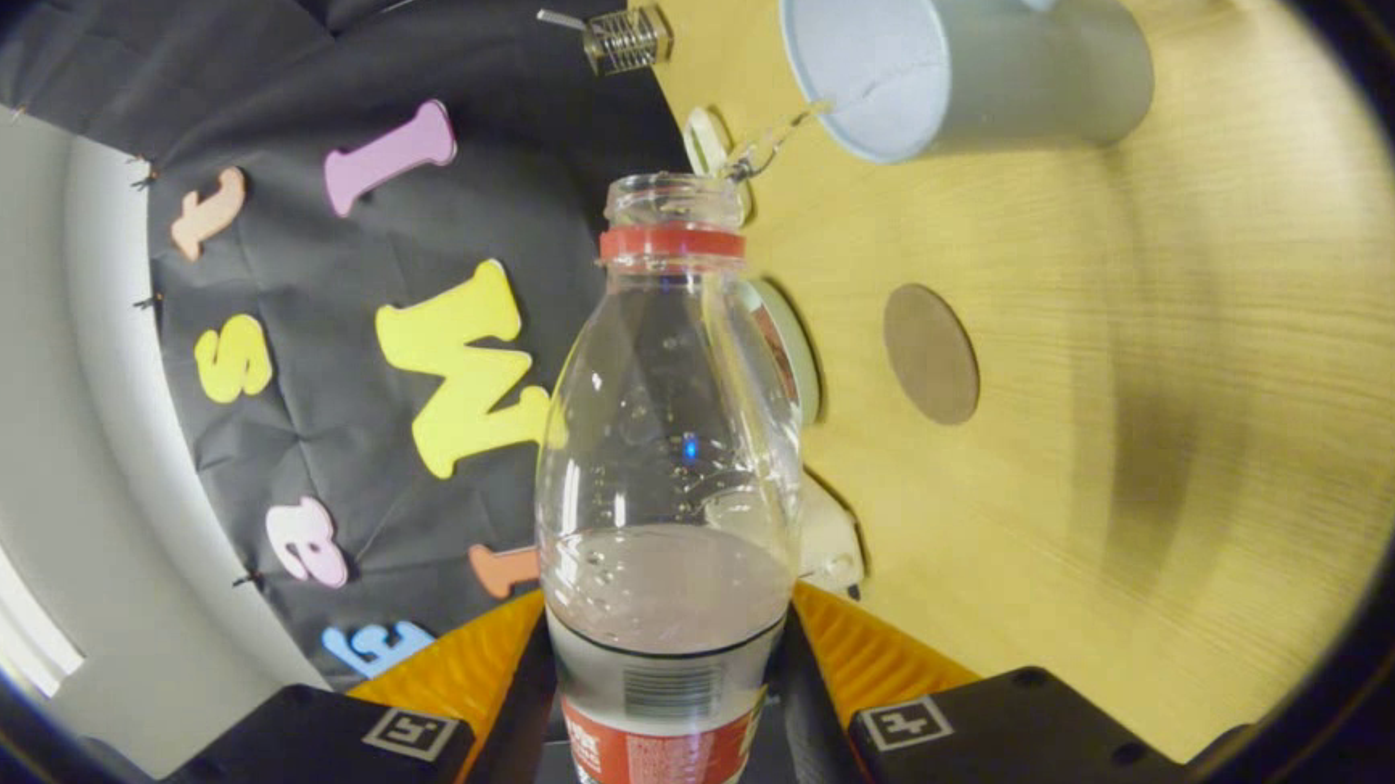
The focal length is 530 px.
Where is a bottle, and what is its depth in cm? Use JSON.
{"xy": [668, 466], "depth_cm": 9.8}
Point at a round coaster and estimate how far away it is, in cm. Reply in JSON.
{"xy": [934, 361], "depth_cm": 34.6}
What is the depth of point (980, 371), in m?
0.292
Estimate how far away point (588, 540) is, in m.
0.100
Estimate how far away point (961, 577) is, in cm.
38.9
